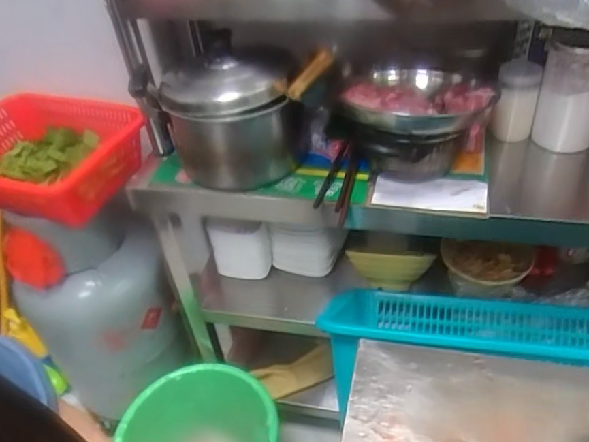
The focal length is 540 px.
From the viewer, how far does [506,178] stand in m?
0.916

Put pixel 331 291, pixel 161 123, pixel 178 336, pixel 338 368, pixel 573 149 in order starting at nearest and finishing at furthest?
pixel 338 368, pixel 573 149, pixel 161 123, pixel 331 291, pixel 178 336

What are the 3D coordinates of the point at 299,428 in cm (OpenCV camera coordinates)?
(1.4, 53.5, 138.4)

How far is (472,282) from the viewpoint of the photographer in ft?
3.281

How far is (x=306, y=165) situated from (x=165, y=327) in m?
0.544

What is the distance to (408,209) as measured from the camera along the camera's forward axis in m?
0.794

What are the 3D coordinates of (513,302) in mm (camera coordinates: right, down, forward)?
(401, 149, 976)

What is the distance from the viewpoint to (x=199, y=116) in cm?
81.6

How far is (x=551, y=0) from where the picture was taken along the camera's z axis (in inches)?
22.88

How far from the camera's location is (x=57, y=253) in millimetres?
1060

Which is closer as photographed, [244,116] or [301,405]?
[244,116]

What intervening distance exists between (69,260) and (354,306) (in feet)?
1.882

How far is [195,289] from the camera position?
1226mm

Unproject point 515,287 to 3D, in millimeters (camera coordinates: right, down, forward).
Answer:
(410, 123, 989)

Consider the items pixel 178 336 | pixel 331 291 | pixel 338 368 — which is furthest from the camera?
pixel 178 336

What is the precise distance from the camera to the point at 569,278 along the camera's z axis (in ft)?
3.476

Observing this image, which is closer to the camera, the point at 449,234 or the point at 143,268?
the point at 449,234

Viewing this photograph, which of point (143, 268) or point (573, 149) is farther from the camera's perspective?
point (143, 268)

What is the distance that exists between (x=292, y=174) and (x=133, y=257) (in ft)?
1.509

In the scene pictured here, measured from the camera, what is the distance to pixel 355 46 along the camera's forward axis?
0.962 m

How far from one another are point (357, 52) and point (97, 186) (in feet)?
1.767

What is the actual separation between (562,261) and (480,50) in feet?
1.501

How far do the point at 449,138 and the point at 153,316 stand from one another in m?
0.746
